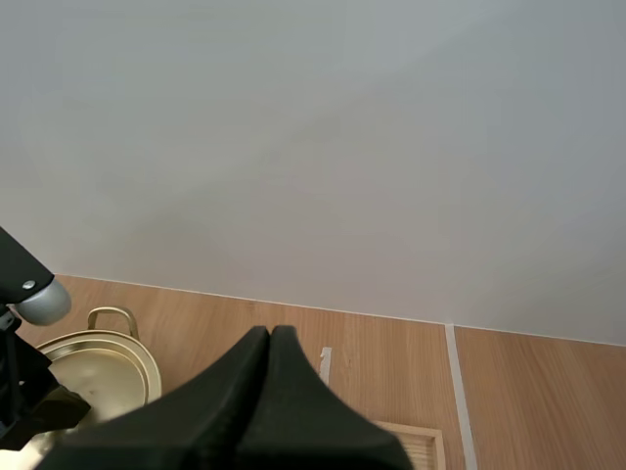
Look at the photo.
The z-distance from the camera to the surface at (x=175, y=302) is 53.4 cm.
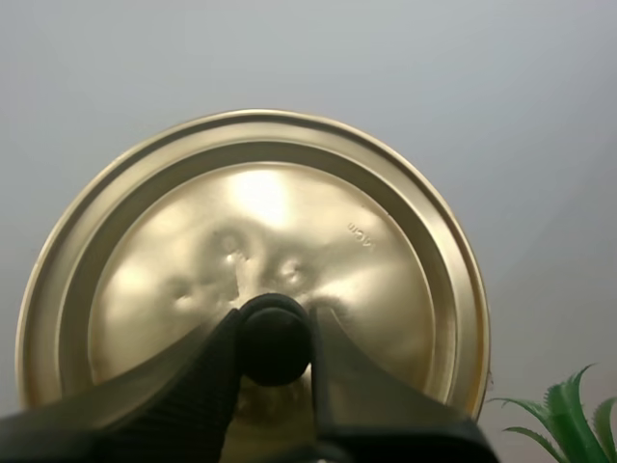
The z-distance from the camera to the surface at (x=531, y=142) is 44.6 cm.
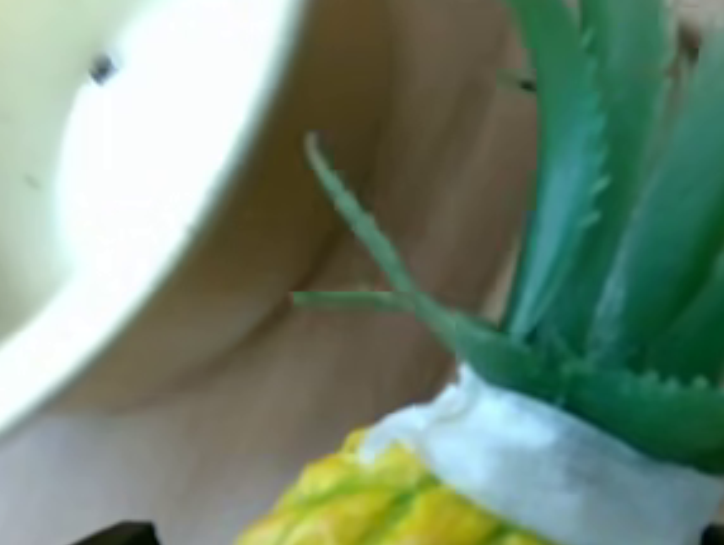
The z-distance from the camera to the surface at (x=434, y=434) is 10.1 cm.
